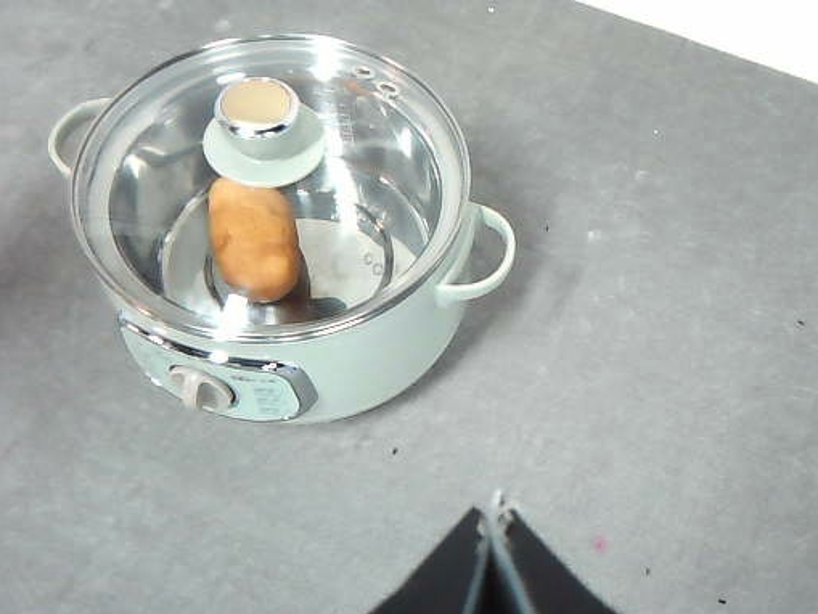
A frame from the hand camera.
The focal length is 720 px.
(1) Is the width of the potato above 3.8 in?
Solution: no
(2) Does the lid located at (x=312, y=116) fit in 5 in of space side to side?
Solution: no
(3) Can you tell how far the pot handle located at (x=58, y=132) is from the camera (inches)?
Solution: 18.0 in
